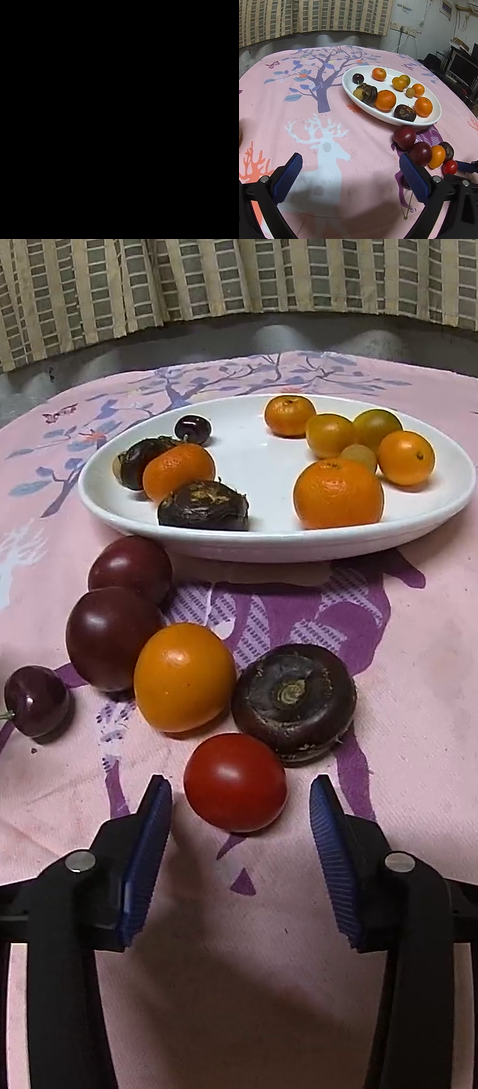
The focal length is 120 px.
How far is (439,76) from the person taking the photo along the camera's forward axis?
0.939m

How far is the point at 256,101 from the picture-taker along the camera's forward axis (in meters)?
0.204

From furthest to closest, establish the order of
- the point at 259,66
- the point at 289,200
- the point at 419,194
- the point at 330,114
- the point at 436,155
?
1. the point at 259,66
2. the point at 330,114
3. the point at 436,155
4. the point at 289,200
5. the point at 419,194

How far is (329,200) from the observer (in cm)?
11.7

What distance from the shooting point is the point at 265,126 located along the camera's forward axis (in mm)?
168

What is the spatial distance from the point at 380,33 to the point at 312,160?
1.064 metres

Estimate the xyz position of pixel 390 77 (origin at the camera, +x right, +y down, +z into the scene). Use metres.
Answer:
(0.104, -0.134, 0.358)

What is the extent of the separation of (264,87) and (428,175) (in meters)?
0.375

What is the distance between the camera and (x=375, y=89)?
0.725ft

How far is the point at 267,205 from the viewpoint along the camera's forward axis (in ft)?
0.118

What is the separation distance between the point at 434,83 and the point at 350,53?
0.399 m

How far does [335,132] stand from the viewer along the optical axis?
0.626ft

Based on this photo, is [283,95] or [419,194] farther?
[283,95]

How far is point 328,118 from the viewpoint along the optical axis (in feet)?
0.682

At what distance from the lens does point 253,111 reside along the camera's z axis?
184mm

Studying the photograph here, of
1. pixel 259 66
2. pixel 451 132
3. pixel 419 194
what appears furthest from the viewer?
pixel 259 66

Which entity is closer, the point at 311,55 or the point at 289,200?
the point at 289,200

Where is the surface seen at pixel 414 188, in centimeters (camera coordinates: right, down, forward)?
(4.5, 5.3, 7.5)

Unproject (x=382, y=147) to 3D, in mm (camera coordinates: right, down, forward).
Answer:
(38, 45, 183)

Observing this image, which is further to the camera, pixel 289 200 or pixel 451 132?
pixel 451 132

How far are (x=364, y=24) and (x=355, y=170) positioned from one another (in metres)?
0.975

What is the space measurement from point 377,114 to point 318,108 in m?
0.115

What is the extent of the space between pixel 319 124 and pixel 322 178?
3.71 inches
